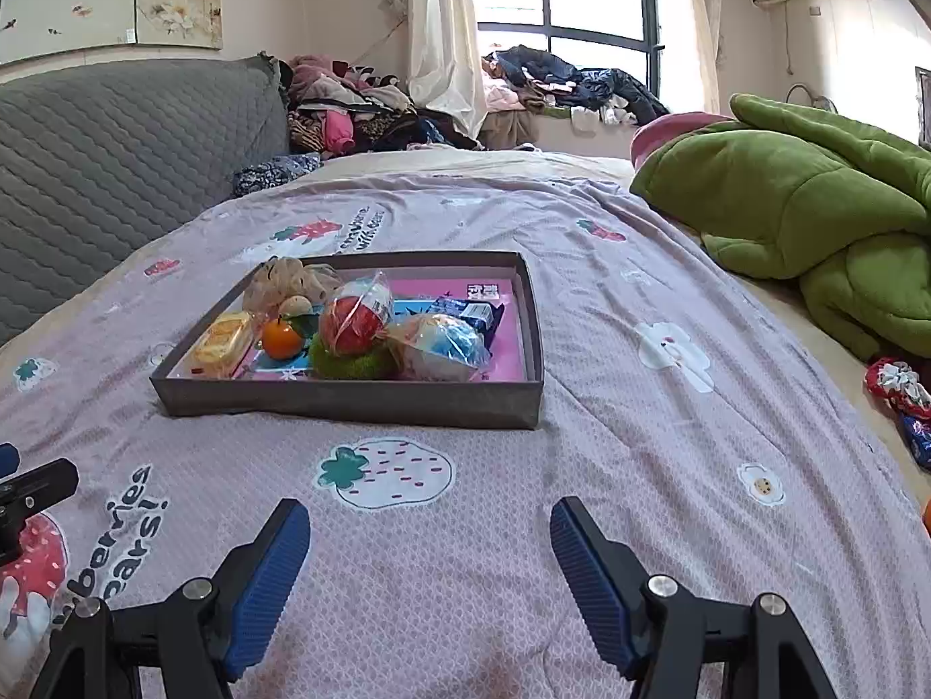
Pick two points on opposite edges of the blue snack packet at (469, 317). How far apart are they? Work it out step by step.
True span ≈ 5.7 cm
Edges: (431, 303), (496, 327)
Span in pixels = sqrt((496 - 431)^2 + (327 - 303)^2) = 69 px
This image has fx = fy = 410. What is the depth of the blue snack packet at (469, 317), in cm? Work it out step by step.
Distance = focal length * true span / span in pixels = 410 * 5.7 / 69 = 33.9 cm
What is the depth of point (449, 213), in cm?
61.8
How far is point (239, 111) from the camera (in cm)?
112.1
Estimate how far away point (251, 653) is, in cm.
6.4
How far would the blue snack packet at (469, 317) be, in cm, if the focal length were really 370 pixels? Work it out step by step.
Distance = focal length * true span / span in pixels = 370 * 5.7 / 69 = 30.6 cm
